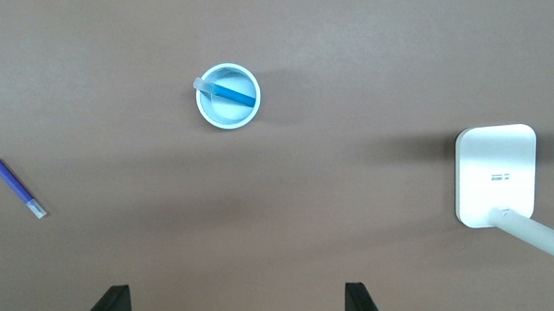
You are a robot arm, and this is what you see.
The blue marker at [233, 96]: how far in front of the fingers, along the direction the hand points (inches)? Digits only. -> 15.8
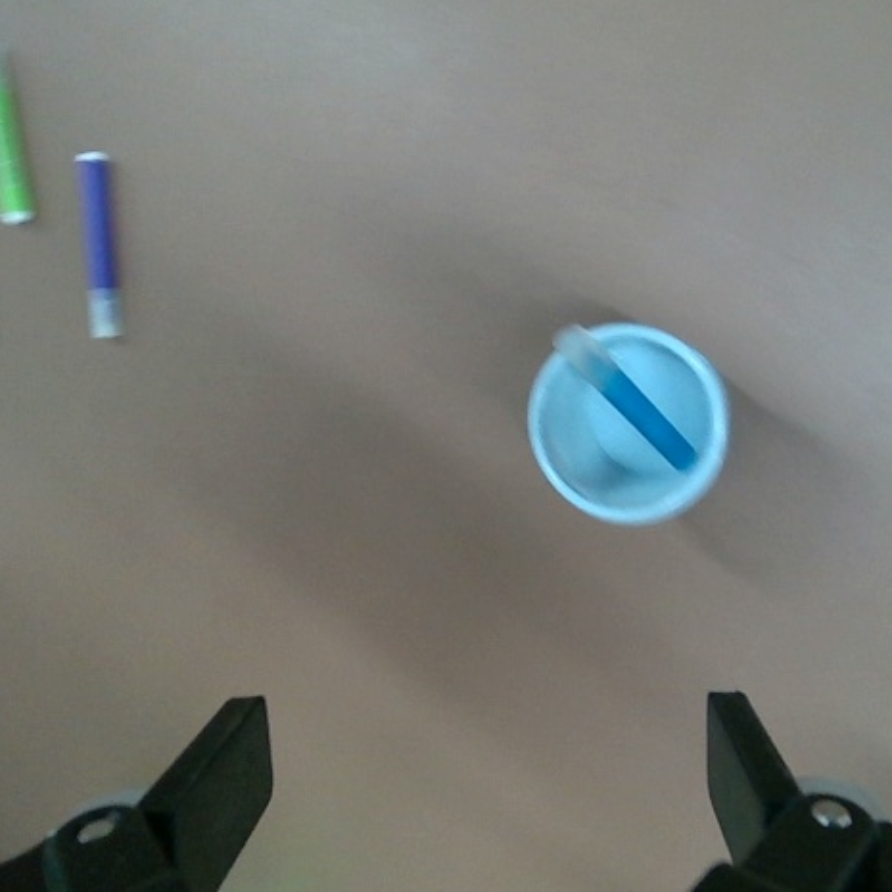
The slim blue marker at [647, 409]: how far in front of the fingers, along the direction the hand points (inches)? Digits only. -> 8.5
